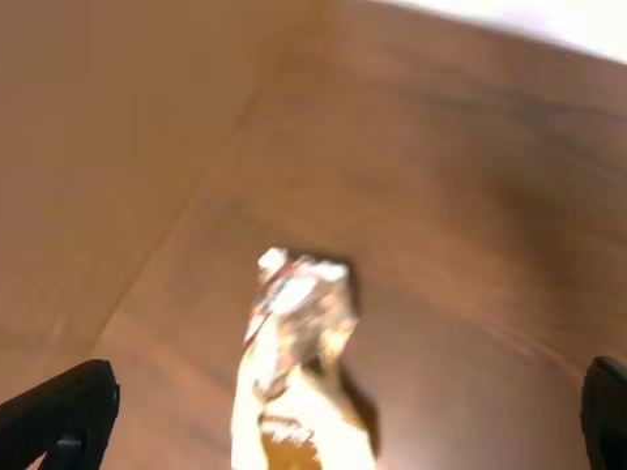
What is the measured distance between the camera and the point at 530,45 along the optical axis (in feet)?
1.703

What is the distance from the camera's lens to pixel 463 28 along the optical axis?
0.551 m

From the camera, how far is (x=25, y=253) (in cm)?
45.9

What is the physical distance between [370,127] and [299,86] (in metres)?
0.123

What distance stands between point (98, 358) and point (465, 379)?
437 mm

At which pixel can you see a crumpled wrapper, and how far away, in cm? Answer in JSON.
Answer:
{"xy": [295, 353], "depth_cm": 43.4}

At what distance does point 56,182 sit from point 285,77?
1.055ft

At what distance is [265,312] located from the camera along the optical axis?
485mm

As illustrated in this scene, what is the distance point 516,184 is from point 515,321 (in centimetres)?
15.2

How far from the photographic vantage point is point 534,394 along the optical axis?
0.402m

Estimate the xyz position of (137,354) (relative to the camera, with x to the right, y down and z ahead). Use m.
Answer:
(-0.216, 0.147, 0.520)

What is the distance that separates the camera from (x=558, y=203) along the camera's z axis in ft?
1.486

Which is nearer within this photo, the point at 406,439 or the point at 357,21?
the point at 406,439

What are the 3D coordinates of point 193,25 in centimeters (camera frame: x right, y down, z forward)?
(-13.8, -24.1, 48.7)

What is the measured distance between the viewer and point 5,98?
0.410 m

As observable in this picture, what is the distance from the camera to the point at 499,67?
52.0cm

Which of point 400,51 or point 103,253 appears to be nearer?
point 103,253

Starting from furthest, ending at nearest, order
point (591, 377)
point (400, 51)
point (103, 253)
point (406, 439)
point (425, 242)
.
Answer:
1. point (400, 51)
2. point (103, 253)
3. point (425, 242)
4. point (406, 439)
5. point (591, 377)
